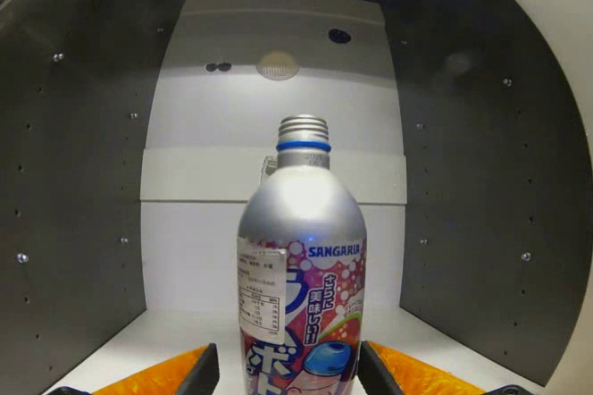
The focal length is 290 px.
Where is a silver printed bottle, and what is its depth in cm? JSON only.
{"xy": [302, 234], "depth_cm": 10.5}
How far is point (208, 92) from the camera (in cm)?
33.0
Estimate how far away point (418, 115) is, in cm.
31.2
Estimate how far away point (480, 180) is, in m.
0.21
